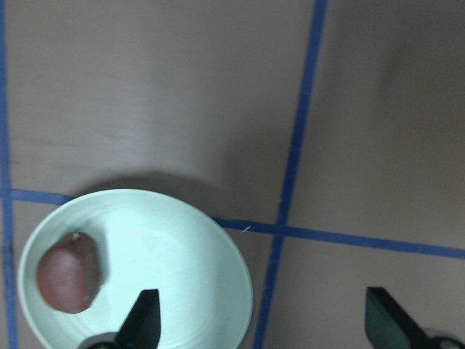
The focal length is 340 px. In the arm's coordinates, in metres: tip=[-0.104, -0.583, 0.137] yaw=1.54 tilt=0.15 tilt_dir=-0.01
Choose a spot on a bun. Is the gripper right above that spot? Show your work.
Bun: at (66, 279)
Going straight down, the gripper lands at: (247, 201)
Offset right in the image ≈ -0.148 m
Offset up in the image ≈ -0.050 m
Image right, in the arm's axes = (cos(yaw), sin(yaw)) = (cos(1.54), sin(1.54)) = (0.031, 1.000)
Image up, in the arm's axes = (-sin(yaw), cos(yaw)) = (-1.000, 0.031)
Move = offset right × image right + offset up × image up = -0.148 × (0.031, 1.000) + (-0.050) × (-1.000, 0.031) = (0.045, -0.150) m
Goal = tip + move = (-0.104, -0.583) + (0.045, -0.150) = (-0.059, -0.733) m
Distance to move = √(0.045² + (-0.150)²) = 0.157 m
Lined up (within 0.02 m)? 0.157 ≥ 0.02, so no
